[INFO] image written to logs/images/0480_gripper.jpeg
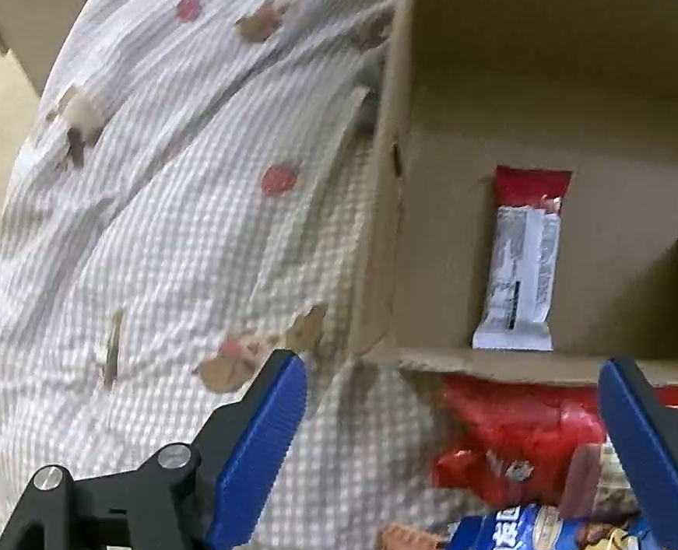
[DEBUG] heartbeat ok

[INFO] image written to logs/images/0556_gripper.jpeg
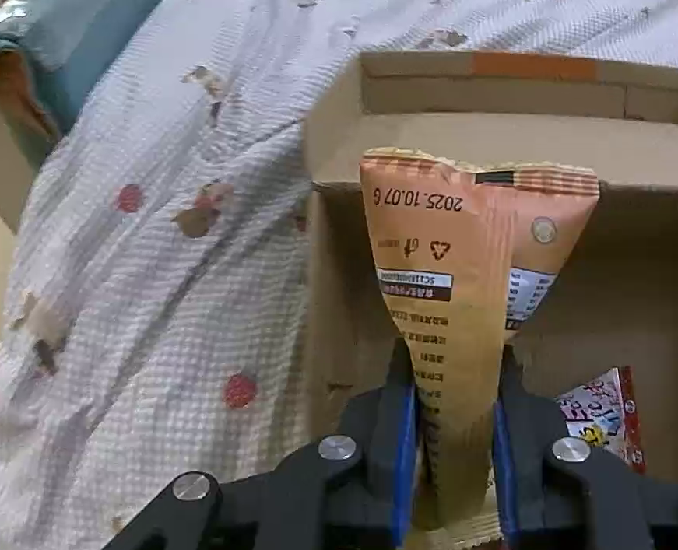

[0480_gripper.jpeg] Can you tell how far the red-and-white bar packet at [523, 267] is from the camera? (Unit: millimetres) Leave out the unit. 240
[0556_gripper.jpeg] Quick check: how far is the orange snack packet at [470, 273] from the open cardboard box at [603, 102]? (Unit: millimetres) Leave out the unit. 307
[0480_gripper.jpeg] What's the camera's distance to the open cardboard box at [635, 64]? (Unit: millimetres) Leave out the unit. 221
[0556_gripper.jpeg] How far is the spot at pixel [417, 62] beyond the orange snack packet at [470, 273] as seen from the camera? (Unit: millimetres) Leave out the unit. 230
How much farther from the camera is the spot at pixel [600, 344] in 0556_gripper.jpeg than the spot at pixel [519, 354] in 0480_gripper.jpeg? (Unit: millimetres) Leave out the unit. 45
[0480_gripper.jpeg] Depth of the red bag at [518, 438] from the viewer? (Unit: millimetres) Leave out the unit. 161
